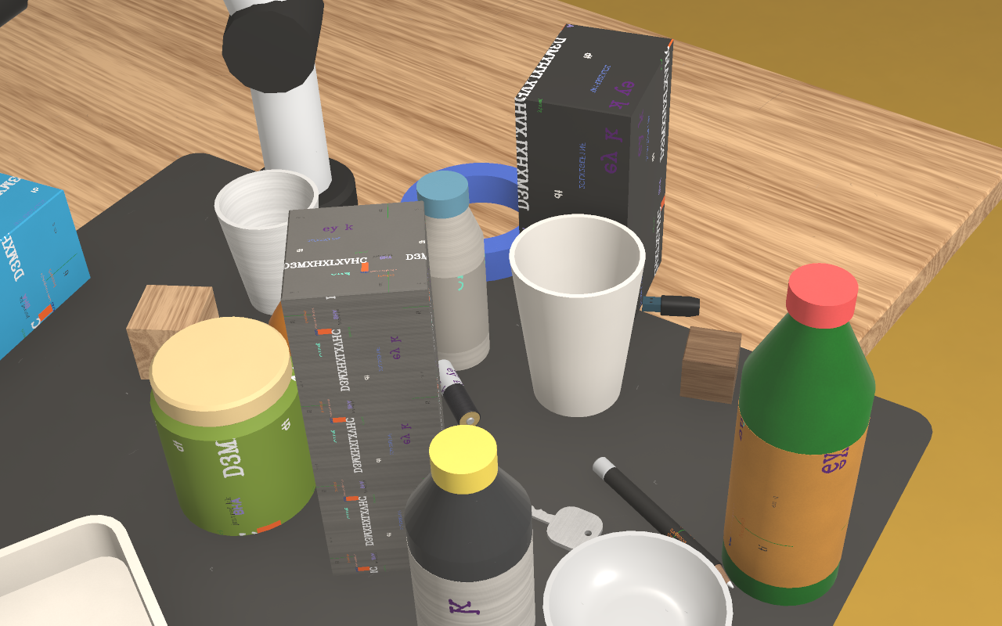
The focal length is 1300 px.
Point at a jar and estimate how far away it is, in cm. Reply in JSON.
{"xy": [232, 426], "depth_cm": 66.7}
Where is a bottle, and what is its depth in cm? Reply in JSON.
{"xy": [798, 444], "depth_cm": 59.6}
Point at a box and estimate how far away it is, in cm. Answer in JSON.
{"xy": [598, 134], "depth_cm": 73.4}
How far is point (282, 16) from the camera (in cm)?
80.3
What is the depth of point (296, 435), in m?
0.698
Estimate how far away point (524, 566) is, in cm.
60.5
